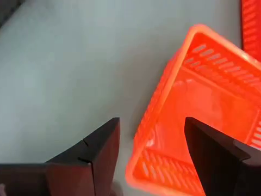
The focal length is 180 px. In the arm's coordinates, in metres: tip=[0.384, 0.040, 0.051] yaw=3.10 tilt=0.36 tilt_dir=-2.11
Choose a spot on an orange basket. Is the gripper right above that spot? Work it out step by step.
Orange basket: pixel (223, 115)
Spot straight below the gripper: (140, 114)
Gap right in the image: about 0.092 m
Gap up in the image: about -0.003 m
Image right, in the arm's axes = (cos(yaw), sin(yaw)) = (cos(3.10), sin(3.10)) = (-0.999, 0.042)
Image up, in the arm's axes = (-sin(yaw), cos(yaw)) = (-0.042, -0.999)
Move = gap right * image right + gap up * image up = 0.092 * (-0.999, 0.042) + (-0.003) * (-0.042, -0.999) = (-0.092, 0.007) m
New position = tip + move = (0.384, 0.040) + (-0.092, 0.007) = (0.292, 0.047) m
Distance to move = sqrt((-0.092)^2 + 0.007^2) = 0.092 m
Lined up (within 0.02 m)? 0.092 >= 0.02, so no
